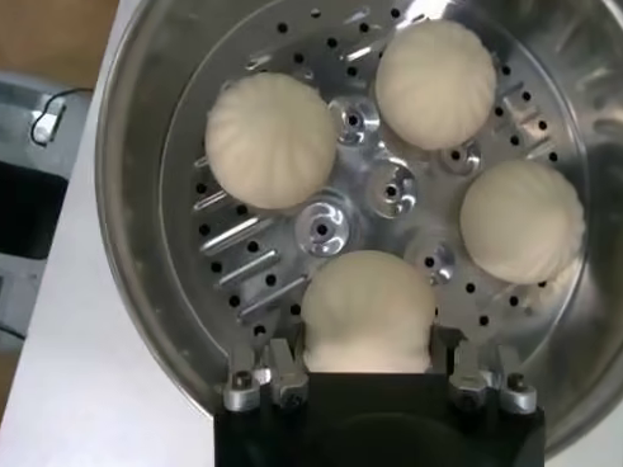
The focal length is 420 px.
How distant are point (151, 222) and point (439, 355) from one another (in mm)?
165

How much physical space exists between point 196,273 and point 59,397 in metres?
0.23

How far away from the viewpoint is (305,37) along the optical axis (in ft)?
0.88

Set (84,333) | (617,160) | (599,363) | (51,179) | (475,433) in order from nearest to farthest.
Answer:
(475,433), (599,363), (617,160), (84,333), (51,179)

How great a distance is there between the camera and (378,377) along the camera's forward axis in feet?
0.52

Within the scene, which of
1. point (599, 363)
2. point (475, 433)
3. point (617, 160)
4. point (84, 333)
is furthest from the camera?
point (84, 333)

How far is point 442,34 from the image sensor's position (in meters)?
0.23

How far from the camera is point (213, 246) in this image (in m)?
0.26

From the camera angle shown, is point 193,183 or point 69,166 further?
point 69,166

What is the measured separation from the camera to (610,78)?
8.48 inches

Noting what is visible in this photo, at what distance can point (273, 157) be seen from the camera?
0.724 feet

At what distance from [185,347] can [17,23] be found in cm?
121.7

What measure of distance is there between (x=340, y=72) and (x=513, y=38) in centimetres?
11.5

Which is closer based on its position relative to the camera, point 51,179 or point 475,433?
point 475,433

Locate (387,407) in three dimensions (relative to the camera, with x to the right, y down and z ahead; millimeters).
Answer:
(26, 60, 140)

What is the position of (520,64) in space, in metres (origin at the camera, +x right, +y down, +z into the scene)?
(0.137, -0.111, 0.260)

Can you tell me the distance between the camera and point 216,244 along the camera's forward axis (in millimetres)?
257

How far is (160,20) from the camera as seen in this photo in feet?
0.65

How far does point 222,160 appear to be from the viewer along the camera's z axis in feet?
0.74

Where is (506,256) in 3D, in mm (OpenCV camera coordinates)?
(113, 14, 231)

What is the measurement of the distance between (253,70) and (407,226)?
0.14 m

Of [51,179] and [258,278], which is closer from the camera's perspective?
[258,278]

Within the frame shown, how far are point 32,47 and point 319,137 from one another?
117.0cm
